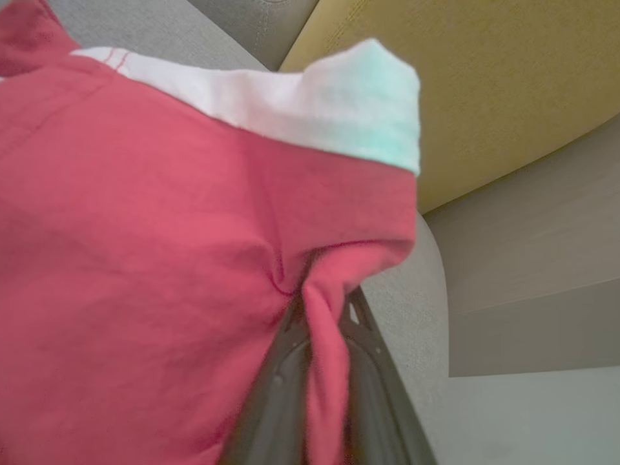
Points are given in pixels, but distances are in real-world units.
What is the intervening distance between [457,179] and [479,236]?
0.083 metres

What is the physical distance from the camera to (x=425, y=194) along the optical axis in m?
0.460

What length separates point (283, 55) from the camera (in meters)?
0.473

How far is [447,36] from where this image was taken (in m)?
0.305

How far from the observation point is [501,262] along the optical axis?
378 mm

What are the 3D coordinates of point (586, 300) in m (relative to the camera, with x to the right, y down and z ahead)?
(0.279, 0.068, 0.298)

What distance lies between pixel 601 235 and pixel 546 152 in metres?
0.121

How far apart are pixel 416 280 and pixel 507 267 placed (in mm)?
113

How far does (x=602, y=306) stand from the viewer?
0.295 meters

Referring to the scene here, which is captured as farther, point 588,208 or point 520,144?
point 520,144

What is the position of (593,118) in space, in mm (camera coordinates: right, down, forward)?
(309, -125, 333)

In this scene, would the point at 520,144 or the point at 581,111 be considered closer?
the point at 581,111

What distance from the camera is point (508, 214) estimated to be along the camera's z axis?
40.4 cm

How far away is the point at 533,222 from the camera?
0.371 metres

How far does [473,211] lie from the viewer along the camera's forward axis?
44.9 centimetres

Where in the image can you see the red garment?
(104, 226)

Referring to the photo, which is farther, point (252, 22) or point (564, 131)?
point (252, 22)

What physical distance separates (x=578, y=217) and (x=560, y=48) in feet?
0.561
